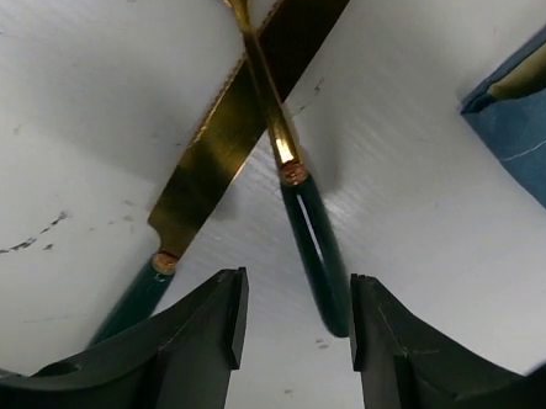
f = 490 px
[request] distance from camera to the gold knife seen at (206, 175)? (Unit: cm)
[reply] 14.6
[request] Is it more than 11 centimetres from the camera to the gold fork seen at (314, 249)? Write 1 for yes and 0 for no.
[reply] 1
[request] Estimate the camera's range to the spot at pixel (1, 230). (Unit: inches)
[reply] 6.1
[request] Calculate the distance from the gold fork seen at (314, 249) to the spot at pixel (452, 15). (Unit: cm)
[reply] 8.0
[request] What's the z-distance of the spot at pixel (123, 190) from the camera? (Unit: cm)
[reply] 14.8
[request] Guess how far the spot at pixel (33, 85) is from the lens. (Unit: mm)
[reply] 126
